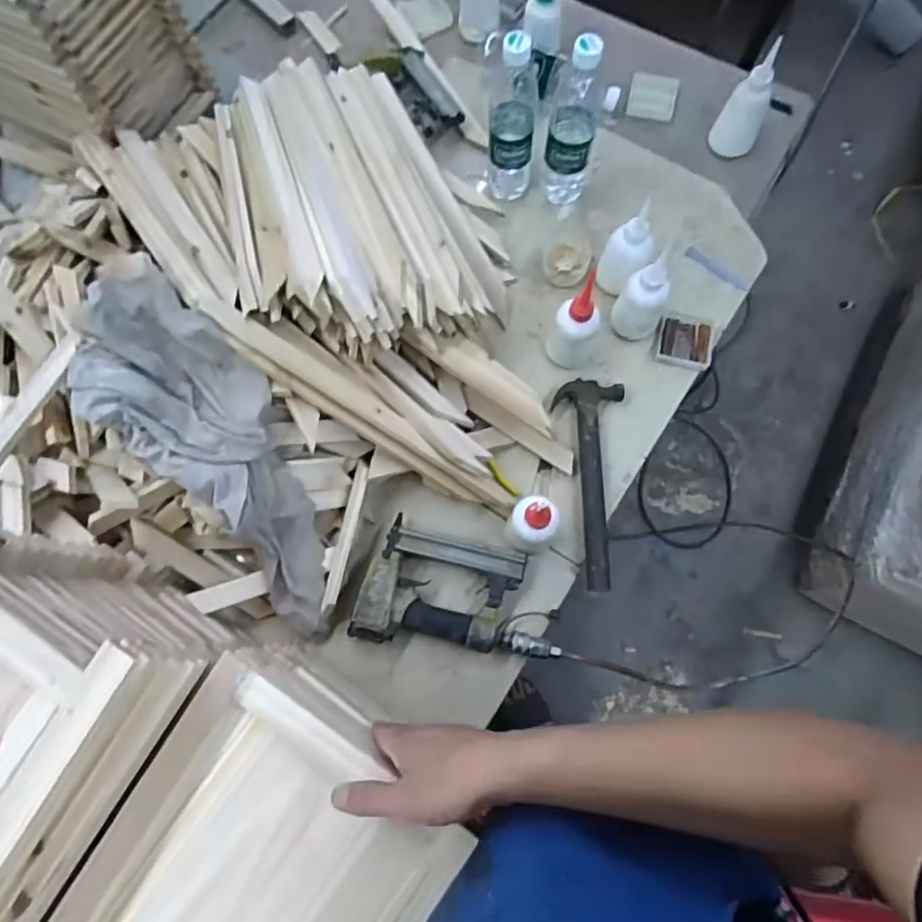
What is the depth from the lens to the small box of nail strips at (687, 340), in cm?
78.9
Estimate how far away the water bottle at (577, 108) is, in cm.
75.0
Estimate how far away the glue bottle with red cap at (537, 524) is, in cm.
67.4
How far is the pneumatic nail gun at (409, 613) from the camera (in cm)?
69.2
